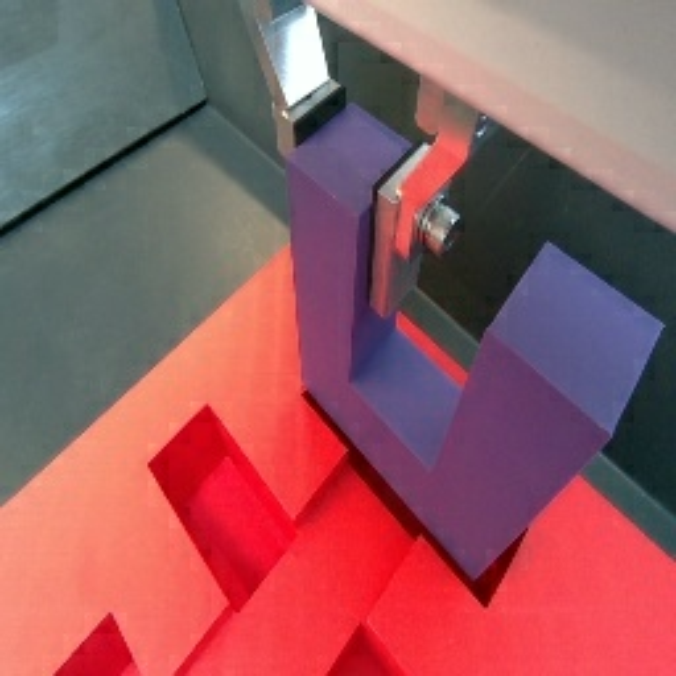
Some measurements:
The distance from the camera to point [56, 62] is 35.0 cm.
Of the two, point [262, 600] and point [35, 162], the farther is point [35, 162].
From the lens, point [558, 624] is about 15.4 cm away.
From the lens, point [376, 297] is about 14.4 cm away.
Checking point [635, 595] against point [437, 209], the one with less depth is point [437, 209].
